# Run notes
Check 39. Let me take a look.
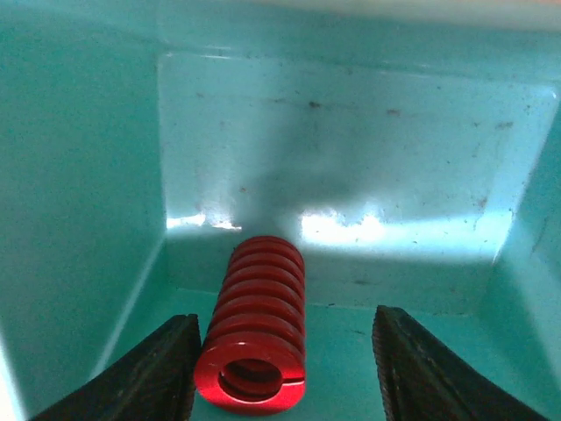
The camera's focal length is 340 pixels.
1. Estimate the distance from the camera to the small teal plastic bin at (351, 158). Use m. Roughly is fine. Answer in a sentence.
That's 0.11 m.
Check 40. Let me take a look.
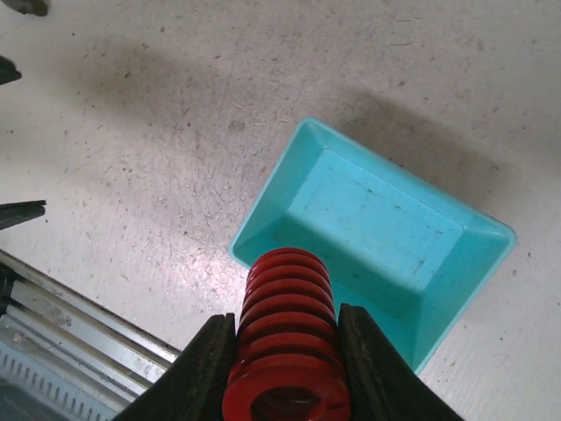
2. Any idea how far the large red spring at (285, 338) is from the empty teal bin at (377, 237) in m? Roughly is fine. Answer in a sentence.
I'd say 0.21 m.
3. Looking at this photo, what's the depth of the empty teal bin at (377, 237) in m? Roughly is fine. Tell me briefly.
0.27 m.
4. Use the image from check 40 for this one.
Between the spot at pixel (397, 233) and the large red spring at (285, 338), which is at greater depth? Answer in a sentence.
That's the spot at pixel (397, 233).
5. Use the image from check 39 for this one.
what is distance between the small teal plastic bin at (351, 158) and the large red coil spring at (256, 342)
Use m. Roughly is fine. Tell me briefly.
Close to 0.07 m.
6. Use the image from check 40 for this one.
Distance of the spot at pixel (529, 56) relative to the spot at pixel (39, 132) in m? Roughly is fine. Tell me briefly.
approx 0.45 m
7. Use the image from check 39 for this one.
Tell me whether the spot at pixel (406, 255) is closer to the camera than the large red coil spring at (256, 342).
No
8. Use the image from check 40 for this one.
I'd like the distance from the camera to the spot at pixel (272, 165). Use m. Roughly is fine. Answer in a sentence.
That's 0.29 m.
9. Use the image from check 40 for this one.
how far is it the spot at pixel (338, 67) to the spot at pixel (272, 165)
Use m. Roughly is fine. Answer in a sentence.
The distance is about 0.10 m.
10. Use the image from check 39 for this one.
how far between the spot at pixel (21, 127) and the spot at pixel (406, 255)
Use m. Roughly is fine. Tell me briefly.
About 0.12 m apart.
